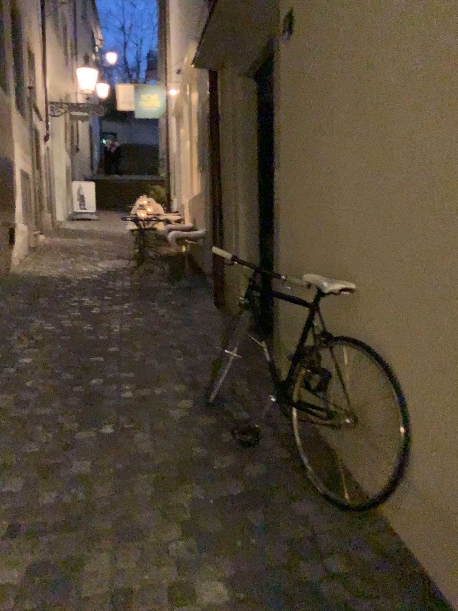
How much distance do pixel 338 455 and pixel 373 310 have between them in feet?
2.38

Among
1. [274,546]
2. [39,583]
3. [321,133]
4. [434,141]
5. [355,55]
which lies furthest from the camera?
[321,133]

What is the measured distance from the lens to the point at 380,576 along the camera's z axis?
1688mm

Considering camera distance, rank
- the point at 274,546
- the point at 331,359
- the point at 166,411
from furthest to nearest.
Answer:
1. the point at 166,411
2. the point at 331,359
3. the point at 274,546

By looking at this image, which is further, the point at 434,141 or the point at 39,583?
the point at 39,583

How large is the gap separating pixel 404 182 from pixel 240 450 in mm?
1439

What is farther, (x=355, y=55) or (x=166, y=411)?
(x=166, y=411)

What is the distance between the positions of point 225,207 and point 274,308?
1409mm

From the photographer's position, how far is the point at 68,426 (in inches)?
107

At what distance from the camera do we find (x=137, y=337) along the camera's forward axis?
4216 mm

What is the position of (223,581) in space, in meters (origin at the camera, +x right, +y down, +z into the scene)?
(-0.02, 0.90, 1.70)

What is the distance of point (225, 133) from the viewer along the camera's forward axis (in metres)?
4.39

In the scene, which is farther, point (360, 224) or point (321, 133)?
point (321, 133)

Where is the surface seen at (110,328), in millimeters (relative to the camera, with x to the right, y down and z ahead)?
(-1025, 193, 4449)

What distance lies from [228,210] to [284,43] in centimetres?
174

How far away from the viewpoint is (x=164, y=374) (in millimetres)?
3446

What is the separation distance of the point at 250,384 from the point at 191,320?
62.5 inches

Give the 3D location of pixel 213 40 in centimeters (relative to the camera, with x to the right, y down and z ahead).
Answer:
(-12, -210, 405)

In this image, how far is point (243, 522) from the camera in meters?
1.97

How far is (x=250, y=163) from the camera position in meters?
4.39

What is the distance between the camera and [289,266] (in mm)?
3151

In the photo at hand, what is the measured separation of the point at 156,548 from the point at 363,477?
87 centimetres

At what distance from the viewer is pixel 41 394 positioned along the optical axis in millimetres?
3100
